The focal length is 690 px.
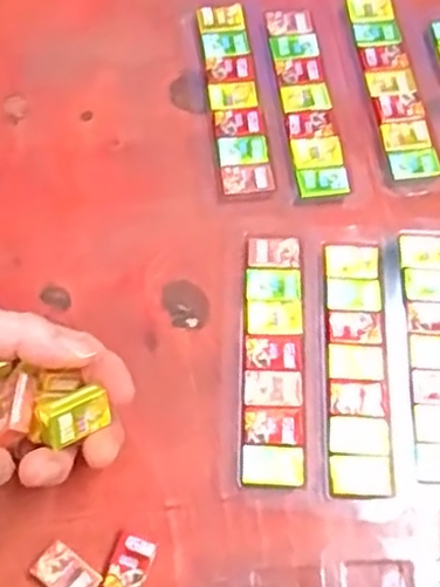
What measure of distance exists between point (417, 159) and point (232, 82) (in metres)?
0.106

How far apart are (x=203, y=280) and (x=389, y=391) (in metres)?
0.102

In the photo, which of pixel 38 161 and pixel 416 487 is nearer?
pixel 416 487

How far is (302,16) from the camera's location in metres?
0.393

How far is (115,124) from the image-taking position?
37.1 centimetres

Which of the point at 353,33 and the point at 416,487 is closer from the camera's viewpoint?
the point at 416,487

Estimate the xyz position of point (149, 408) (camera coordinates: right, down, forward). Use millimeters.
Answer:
(-32, 52, 310)

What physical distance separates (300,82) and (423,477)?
0.215 meters

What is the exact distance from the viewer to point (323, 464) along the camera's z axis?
296 millimetres

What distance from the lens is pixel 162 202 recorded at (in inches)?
13.89

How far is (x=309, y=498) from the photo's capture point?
29.2 centimetres

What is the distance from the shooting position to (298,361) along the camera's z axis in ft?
1.026

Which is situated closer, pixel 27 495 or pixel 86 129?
pixel 27 495

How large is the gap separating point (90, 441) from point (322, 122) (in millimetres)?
209

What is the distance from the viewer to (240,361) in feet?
1.025

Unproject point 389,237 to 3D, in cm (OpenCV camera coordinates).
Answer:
(8.4, -2.8, 34.2)

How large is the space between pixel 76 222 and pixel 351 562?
206 millimetres

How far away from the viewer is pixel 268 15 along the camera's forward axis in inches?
15.54

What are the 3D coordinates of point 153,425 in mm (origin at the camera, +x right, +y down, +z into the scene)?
(-30, 60, 307)

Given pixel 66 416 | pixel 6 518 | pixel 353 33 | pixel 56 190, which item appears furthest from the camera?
pixel 353 33

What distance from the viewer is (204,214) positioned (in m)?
0.348

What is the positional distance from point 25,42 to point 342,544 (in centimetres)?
31.5

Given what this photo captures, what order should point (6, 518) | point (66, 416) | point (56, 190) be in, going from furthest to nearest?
point (56, 190) > point (6, 518) > point (66, 416)
